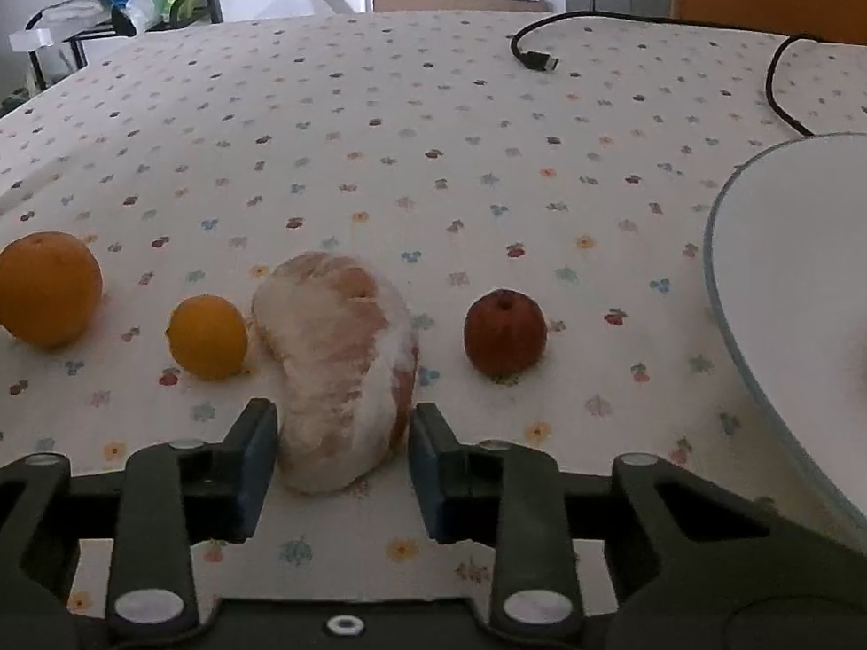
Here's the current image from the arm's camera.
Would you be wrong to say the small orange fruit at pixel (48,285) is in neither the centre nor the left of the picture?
Yes
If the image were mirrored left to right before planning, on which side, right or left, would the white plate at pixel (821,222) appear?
Left
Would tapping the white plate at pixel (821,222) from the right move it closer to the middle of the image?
Yes
